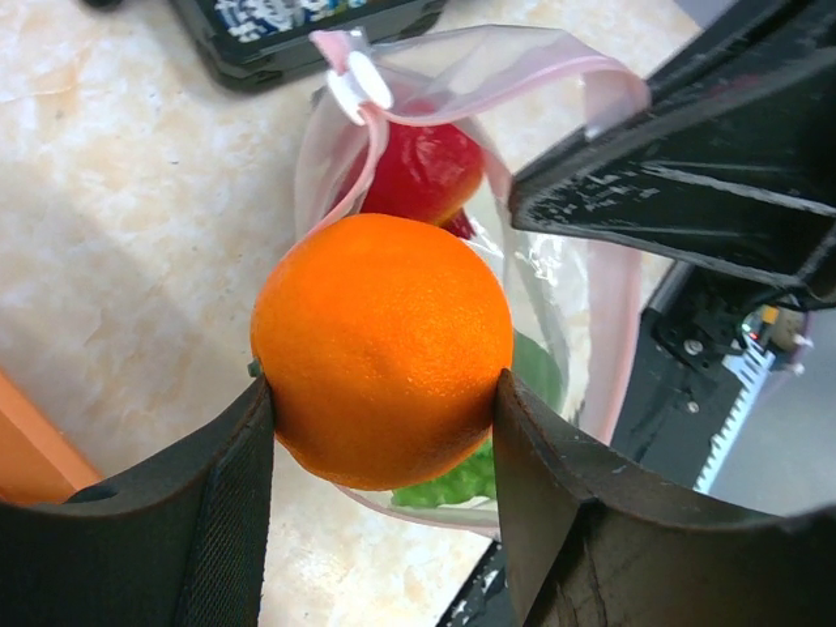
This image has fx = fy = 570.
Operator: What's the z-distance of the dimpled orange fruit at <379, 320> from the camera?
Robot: Approx. 5.0 inches
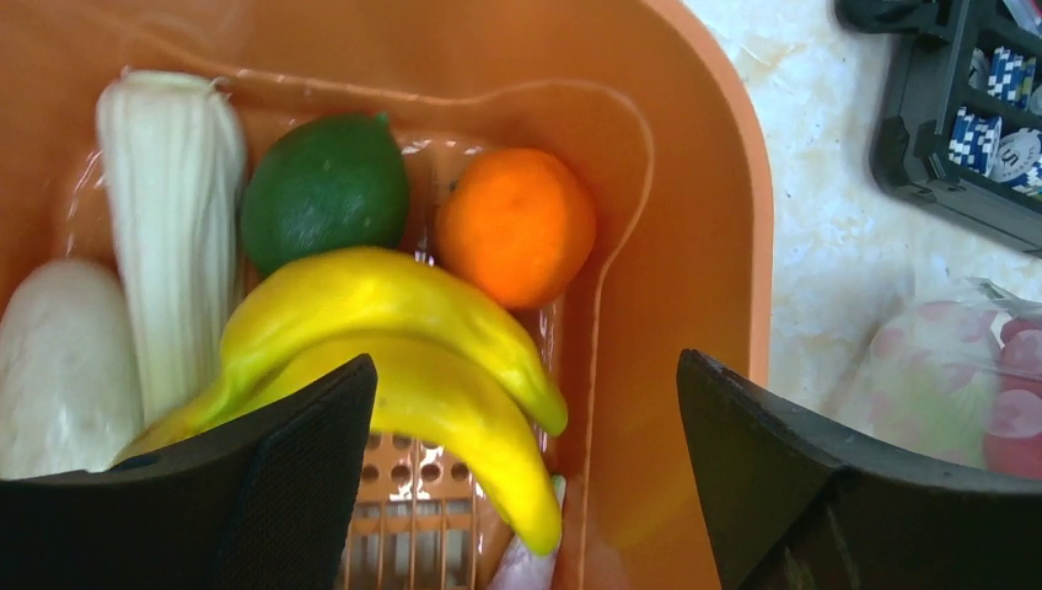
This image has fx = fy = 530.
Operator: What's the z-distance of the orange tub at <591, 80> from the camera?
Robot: Approx. 7.6 inches
